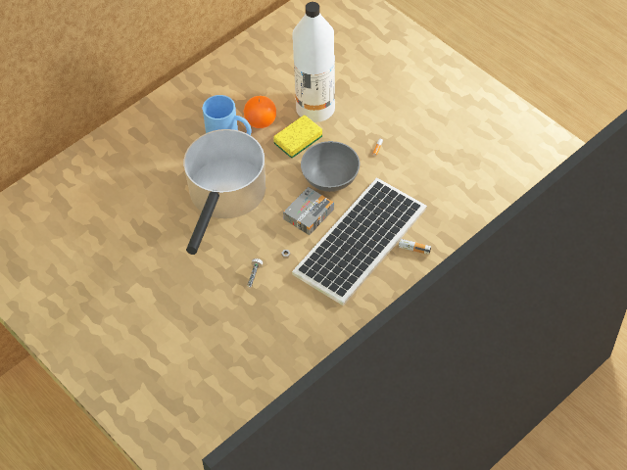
the depth at the pot near 223,177?
Answer:
approx. 269 centimeters
the depth at the box near 309,211?
Answer:
approx. 260 centimeters
the depth at the keyboard near 359,241?
Answer:
approx. 257 centimeters
the depth at the battery near 414,246?
Answer:
approx. 256 centimeters
the depth at the spot at 623,123?
Answer:
approx. 218 centimeters
the depth at the spot at 233,216?
Answer:
approx. 263 centimeters
Is the spot at 43,248 less than 200 centimeters away from where the picture was taken? (Y/N)
Answer:
N
